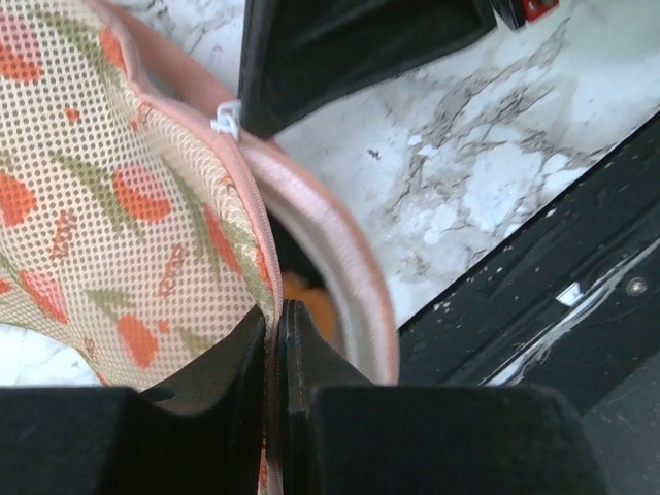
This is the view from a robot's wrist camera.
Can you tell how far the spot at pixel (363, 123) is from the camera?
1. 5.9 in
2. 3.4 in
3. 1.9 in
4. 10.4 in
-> 4
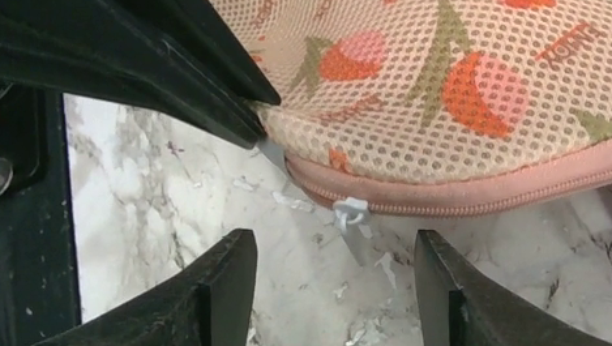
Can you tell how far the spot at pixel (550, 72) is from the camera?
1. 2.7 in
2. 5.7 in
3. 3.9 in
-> 2
